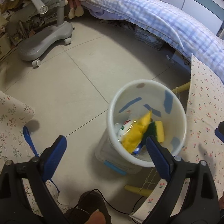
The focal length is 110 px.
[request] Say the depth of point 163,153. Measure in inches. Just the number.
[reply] 3.2
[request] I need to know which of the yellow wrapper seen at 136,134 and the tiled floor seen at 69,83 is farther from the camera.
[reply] tiled floor
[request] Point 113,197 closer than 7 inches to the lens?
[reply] no
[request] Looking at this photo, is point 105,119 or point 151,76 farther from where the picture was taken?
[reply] point 151,76
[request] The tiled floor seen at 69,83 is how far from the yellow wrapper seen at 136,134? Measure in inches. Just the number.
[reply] 19.1
